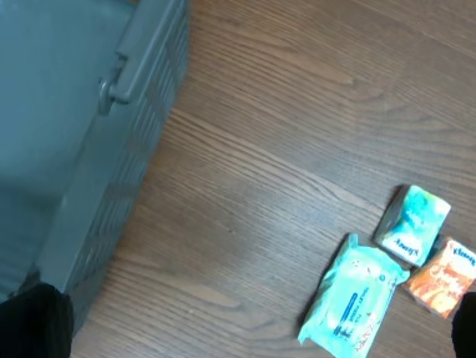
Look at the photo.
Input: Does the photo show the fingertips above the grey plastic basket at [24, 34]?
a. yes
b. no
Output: b
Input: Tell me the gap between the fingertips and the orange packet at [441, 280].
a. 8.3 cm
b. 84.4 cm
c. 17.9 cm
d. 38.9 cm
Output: d
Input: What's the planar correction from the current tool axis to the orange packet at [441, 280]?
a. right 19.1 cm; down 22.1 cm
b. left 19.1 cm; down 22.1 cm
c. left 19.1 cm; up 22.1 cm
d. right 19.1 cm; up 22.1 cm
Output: a
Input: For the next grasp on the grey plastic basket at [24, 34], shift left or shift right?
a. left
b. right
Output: a
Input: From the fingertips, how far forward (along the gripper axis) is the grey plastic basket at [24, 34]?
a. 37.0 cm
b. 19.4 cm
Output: a
